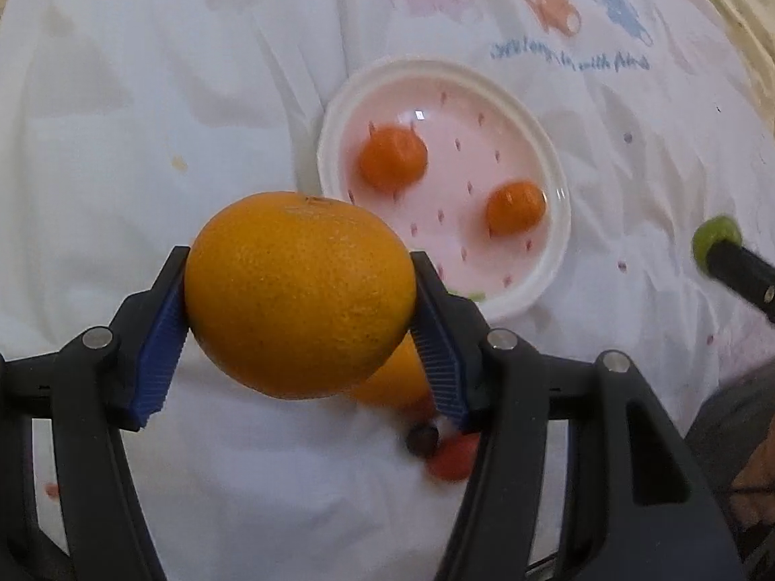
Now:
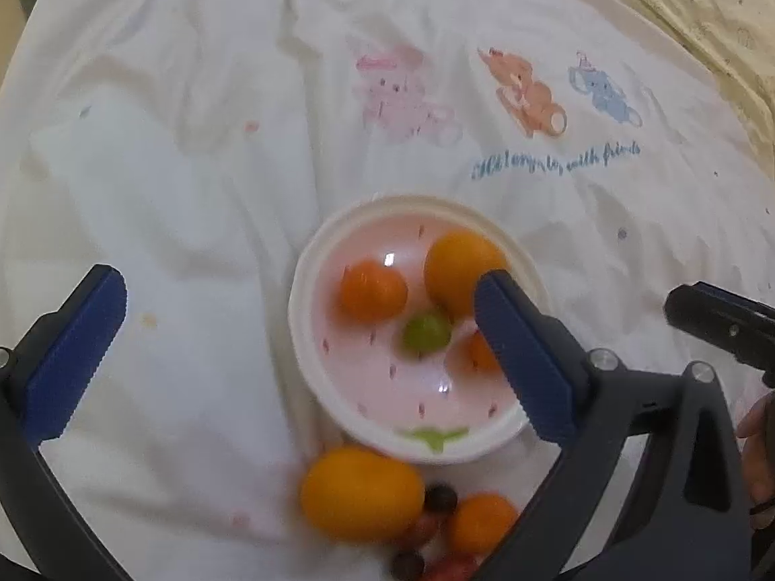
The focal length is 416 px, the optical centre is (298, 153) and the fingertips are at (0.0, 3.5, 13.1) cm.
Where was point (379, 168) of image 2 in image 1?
[403, 35]
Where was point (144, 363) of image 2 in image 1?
[175, 203]
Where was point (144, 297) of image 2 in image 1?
[174, 142]
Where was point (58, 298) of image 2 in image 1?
[84, 153]
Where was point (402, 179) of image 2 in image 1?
[425, 48]
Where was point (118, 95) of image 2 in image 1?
out of view
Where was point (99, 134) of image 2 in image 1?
out of view
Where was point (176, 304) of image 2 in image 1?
[206, 149]
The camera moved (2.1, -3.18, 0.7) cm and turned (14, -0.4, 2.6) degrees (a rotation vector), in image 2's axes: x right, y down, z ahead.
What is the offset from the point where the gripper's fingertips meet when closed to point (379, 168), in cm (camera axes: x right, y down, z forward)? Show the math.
Same point in image 1: (403, 35)
Lens distortion: too large to triangulate
Depth ≈ 33.9 cm
Right of the camera = (x − centre x) × depth / focal length = (379 − 298) × 33.9 / 416 = 6.6 cm
Down from the camera = (y − centre y) × depth / focal length = (168 − 153) × 33.9 / 416 = 1.2 cm
From the fingertips = (right, down, depth) − fingertips = (6.6, 1.2, 33.9) − (0.0, 3.5, 13.1) = (6.6, -2.3, 20.8) cm
Would the fingertips close on that exact spot? no
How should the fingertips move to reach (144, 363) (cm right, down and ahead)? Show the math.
Same point in image 1: (175, 203)
Lens distortion: too large to triangulate
Depth ≈ 19.6 cm
Right of the camera ≈ -8.4 cm
Down from the camera ≈ 11.6 cm
From the fingertips = (right, down, depth) − fingertips = (-8.4, 11.6, 19.6) − (0.0, 3.5, 13.1) = (-8.4, 8.1, 6.5) cm
Would the fingertips close on that exact spot? no
